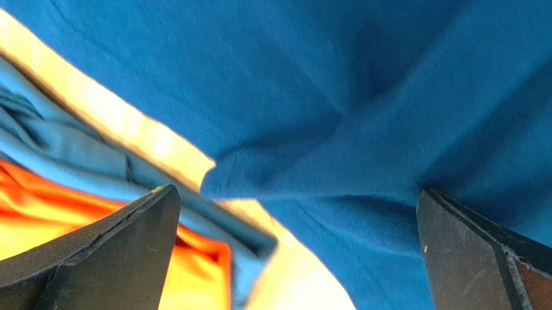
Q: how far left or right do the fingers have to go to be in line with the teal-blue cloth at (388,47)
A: right by 27 mm
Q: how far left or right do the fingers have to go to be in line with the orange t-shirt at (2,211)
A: left by 156 mm
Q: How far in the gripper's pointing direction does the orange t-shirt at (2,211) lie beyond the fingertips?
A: around 35 mm
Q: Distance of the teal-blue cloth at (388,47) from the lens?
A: around 133 mm
